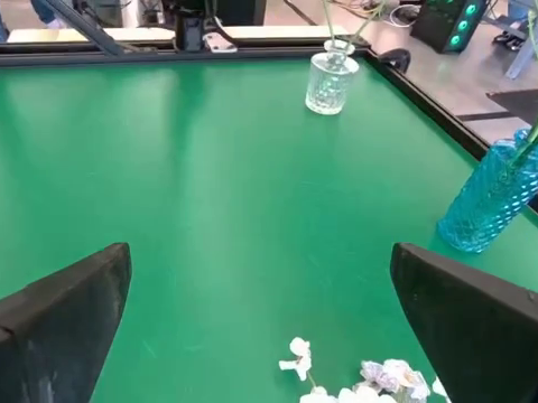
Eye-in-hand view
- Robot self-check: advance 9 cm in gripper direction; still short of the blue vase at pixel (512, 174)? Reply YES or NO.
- YES
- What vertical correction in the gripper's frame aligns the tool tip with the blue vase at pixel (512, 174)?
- down: 1.6 in
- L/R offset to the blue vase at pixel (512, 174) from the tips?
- right: 9.8 in
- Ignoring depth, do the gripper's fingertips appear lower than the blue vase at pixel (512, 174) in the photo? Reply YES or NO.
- YES
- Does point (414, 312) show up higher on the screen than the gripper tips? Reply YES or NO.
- NO
